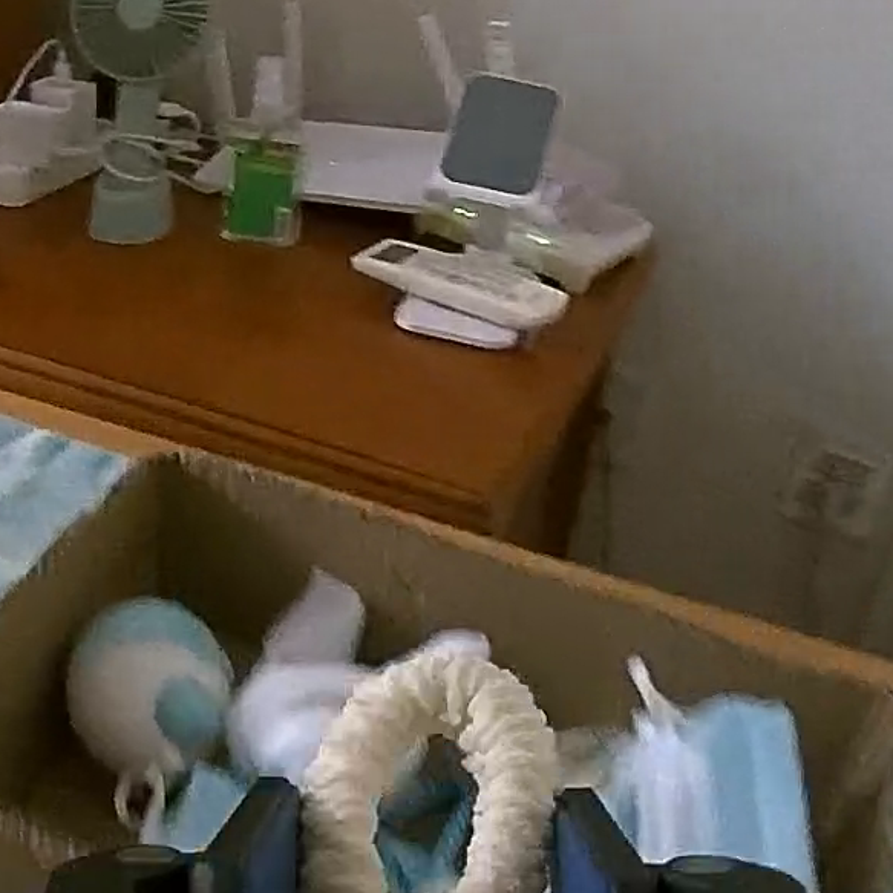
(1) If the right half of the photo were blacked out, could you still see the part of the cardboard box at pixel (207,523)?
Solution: Yes
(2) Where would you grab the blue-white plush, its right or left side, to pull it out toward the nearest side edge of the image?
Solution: Left
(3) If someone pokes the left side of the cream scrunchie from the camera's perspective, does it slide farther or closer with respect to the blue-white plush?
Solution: Farther
